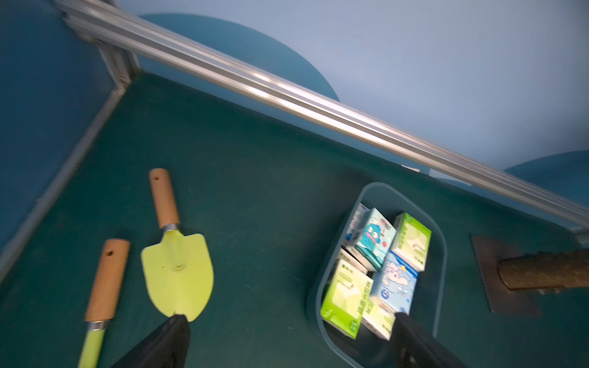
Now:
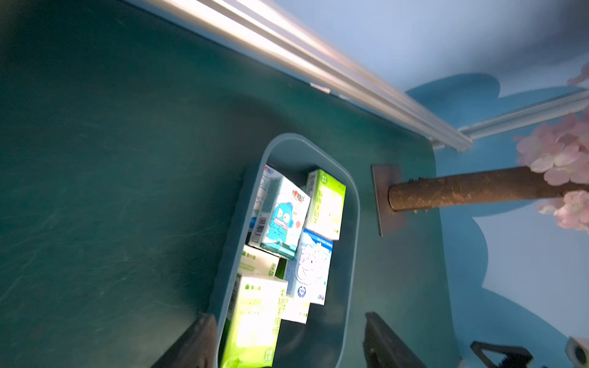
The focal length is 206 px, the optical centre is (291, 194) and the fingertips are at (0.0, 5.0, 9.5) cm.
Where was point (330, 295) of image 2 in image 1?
[415, 320]
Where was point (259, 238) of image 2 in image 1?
[354, 242]
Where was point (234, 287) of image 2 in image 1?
[334, 266]
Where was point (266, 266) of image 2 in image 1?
[358, 264]
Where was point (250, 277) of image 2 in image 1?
[346, 261]
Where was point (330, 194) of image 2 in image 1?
[414, 231]
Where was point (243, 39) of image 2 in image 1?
[342, 129]
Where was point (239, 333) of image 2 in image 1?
[335, 293]
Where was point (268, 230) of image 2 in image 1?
[361, 238]
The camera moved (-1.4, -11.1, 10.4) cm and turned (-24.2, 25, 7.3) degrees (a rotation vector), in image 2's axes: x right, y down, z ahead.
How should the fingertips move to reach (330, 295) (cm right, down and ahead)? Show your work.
Same point in image 1: (415, 320)
Lens distortion: small
With the camera's turn undone = (415, 320) rotated by (24.2, -25, -7.3) degrees = (311, 203)
Parallax in y = 203 - 295 = -92 px
Pixels from centre = 203 - 194 = 9 px
Depth = (focal length × move down - pixels from centre × move ahead) / parallax = (206 × (-11.1) - 9 × 10.4) / (-92) = (-2286.6 - 93.6) / (-92) = -2380.2 / (-92) = 25.9 cm
Right of the camera ≈ 4.9 cm
Down from the camera ≈ 11.9 cm
Offset = (right, down, depth) - fingertips = (4.9, 11.9, 25.9) - (0.0, 5.0, 9.5) = (4.9, 6.9, 16.4) cm
Would the fingertips close on that exact spot? no
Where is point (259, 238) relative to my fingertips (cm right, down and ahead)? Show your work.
Same point in image 1: (354, 242)
Lens distortion: small
With the camera's turn undone = (354, 242) rotated by (24.2, -25, -7.3) degrees = (261, 150)
Parallax in y = 150 - 238 = -88 px
Pixels from centre = 150 - 194 = -44 px
Depth = (focal length × move down - pixels from centre × move ahead) / parallax = (206 × (-11.1) - (-44) × 10.4) / (-88) = (-2286.6 - (-457.6)) / (-88) = -1829 / (-88) = 20.8 cm
Right of the camera ≈ -3.2 cm
Down from the camera ≈ 4.2 cm
Offset = (right, down, depth) - fingertips = (-3.2, 4.2, 20.8) - (0.0, 5.0, 9.5) = (-3.2, -0.8, 11.3) cm
Would the fingertips close on that exact spot? no
